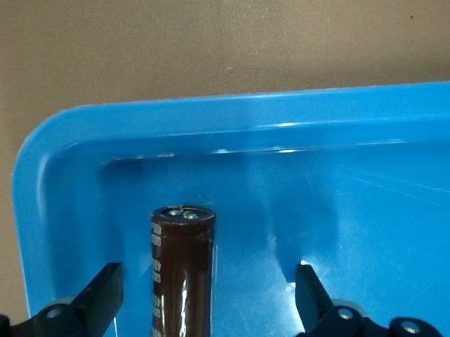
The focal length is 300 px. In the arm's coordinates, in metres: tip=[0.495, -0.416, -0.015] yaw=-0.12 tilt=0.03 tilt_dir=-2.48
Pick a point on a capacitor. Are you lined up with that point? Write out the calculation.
Capacitor: at (180, 276)
Where the gripper would land: (209, 280)
Offset right in the image ≈ -0.009 m
Offset up in the image ≈ 0.020 m
Image right, in the arm's axes = (cos(yaw), sin(yaw)) = (cos(-0.12), sin(-0.12)) = (0.993, -0.120)
Image up, in the arm's axes = (-sin(yaw), cos(yaw)) = (0.120, 0.993)
Move = offset right × image right + offset up × image up = -0.009 × (0.993, -0.120) + 0.020 × (0.120, 0.993) = (-0.007, 0.021) m
Target = tip + move = (0.495, -0.416) + (-0.007, 0.021) = (0.488, -0.395) m
Distance to move = √((-0.007)² + 0.021²) = 0.022 m
Lined up (within 0.02 m)? 0.022 ≥ 0.02, so no
